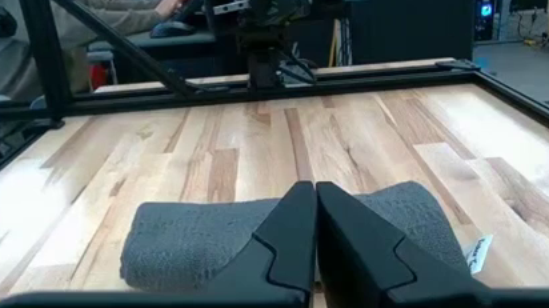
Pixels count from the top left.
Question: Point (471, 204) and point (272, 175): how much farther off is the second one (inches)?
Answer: roughly 3.6 inches

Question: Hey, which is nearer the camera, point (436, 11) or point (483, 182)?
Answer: point (483, 182)

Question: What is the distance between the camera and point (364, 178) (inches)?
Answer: roughly 18.9 inches

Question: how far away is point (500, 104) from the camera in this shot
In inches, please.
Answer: roughly 25.5 inches

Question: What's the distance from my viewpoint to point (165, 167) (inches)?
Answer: roughly 21.5 inches

